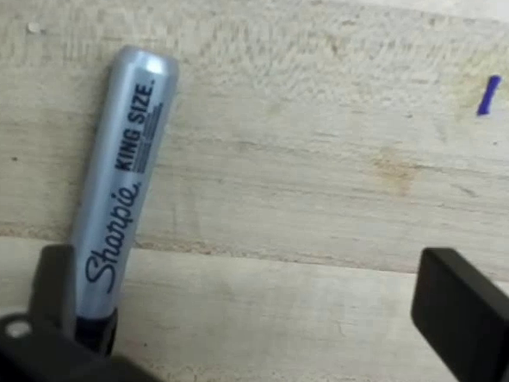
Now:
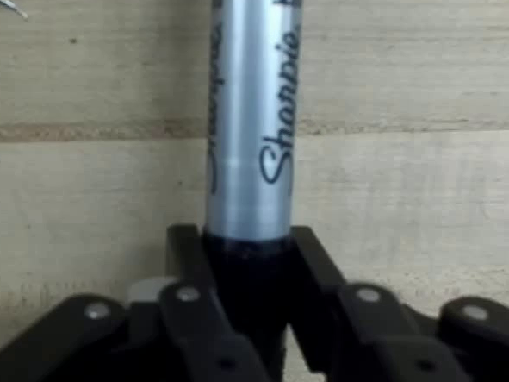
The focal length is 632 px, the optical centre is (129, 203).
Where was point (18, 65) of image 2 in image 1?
out of view
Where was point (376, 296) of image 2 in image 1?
on the gripper
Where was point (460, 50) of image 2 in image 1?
[329, 203]
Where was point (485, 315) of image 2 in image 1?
on the gripper
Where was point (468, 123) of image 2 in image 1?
[333, 260]
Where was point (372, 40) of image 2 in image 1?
[258, 187]
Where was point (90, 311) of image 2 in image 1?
on the gripper
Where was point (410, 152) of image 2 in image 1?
[283, 277]
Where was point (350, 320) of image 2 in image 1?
on the gripper
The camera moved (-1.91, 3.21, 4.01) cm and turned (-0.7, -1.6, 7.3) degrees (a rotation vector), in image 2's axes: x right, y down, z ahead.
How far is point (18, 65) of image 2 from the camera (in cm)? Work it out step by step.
In image 1: out of view, so can't triangulate
Estimated depth ≈ 17.8 cm
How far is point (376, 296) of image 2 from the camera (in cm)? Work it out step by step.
In image 1: it moves with the camera, so can't triangulate
Estimated depth ≈ 12.7 cm
